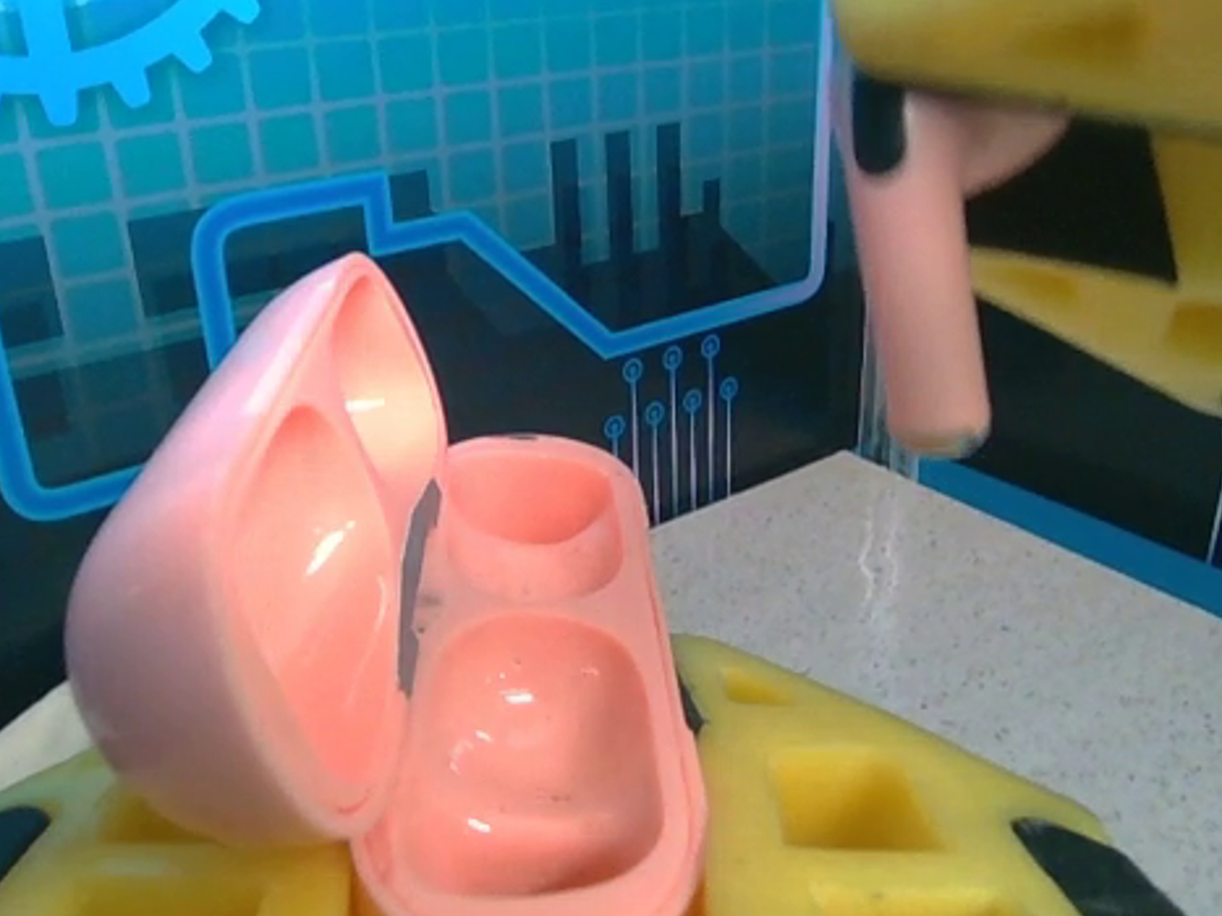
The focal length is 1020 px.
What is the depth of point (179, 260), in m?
0.541
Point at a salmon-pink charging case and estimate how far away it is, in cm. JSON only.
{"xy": [357, 632], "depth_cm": 6.7}
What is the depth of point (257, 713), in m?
0.053
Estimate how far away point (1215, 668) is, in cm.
57.5
